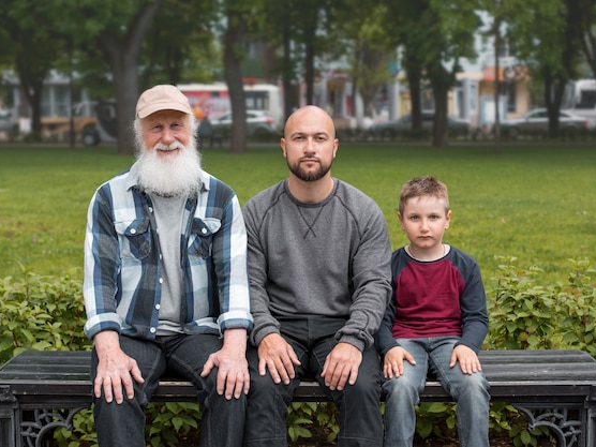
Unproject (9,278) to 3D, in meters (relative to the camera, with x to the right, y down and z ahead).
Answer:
(-1.51, 0.29, 5.62)

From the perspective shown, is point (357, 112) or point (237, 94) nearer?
point (237, 94)

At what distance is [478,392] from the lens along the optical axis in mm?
4327

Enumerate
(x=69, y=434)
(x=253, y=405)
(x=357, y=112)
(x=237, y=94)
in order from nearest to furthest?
(x=253, y=405) → (x=69, y=434) → (x=237, y=94) → (x=357, y=112)

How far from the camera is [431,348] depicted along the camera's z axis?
4667 mm

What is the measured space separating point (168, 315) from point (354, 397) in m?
0.88

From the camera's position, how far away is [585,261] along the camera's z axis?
5577 millimetres

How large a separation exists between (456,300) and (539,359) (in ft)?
1.56

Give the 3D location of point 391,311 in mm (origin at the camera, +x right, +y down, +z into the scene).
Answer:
(417, 391, 4781)

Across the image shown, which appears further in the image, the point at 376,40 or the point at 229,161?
the point at 376,40

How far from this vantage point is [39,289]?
5572 mm

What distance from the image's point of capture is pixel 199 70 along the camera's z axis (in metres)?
60.1

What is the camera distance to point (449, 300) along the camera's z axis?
4745 millimetres

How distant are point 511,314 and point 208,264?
162cm

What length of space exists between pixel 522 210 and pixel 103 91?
1252 inches

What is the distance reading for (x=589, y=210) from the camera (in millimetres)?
15410

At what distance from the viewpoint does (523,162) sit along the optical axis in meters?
28.7

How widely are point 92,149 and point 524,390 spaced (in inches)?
1582

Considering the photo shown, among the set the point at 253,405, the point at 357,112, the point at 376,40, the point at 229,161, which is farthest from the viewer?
the point at 357,112

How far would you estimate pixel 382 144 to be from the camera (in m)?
46.0

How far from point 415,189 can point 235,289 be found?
935 millimetres

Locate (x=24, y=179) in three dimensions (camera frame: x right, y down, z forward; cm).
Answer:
(-596, -96, 2340)
